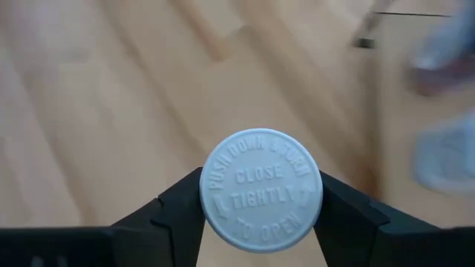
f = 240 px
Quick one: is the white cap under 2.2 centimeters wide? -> no
